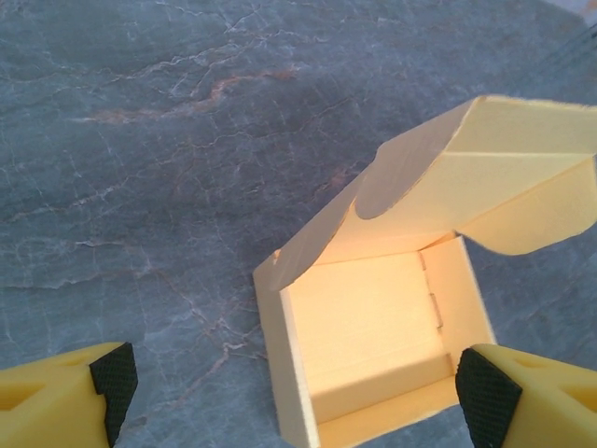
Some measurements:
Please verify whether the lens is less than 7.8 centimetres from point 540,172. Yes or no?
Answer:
No
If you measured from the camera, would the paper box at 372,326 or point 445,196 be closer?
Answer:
point 445,196
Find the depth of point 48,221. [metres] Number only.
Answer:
0.201
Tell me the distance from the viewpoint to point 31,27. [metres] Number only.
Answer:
0.231
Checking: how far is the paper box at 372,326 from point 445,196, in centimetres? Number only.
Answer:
11.7
